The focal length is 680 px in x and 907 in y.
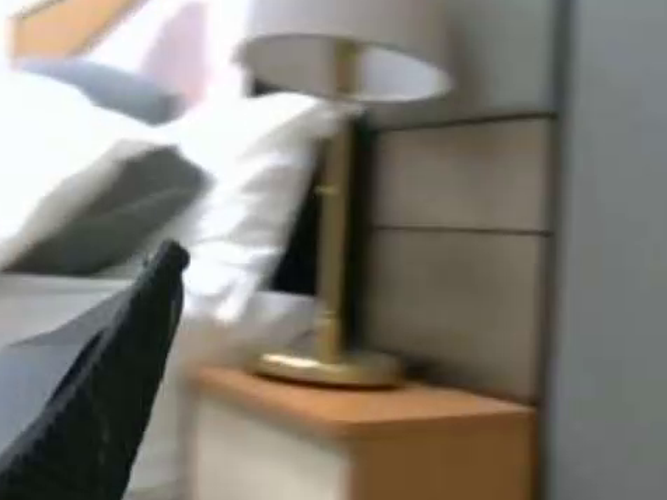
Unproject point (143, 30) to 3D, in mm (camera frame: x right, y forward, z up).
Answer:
(-435, 1693, 383)

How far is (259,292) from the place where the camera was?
1.103m

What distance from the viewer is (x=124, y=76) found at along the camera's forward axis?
1.549 m

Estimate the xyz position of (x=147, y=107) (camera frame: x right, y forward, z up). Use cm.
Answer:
(-38.3, 152.0, 22.4)

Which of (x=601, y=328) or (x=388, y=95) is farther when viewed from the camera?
(x=388, y=95)

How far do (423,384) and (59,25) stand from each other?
1.674m

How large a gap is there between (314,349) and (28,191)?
1.410ft

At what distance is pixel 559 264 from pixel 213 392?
1.582ft

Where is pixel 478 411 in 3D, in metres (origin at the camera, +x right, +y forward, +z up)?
(0.181, 0.830, -0.150)

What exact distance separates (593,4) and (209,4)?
0.827m

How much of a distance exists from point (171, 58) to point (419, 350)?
0.812 meters

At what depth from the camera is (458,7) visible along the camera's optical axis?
1.075 metres

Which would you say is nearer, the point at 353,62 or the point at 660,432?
the point at 660,432

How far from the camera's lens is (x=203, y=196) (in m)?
1.118

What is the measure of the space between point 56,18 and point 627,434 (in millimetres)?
2020

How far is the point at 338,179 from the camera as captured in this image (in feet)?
3.341

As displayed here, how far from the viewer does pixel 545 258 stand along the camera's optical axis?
3.053 ft

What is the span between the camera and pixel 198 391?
97.4 cm

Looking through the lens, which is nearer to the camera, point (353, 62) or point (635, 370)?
point (635, 370)

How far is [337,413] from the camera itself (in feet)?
2.415

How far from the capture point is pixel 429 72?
1002 millimetres
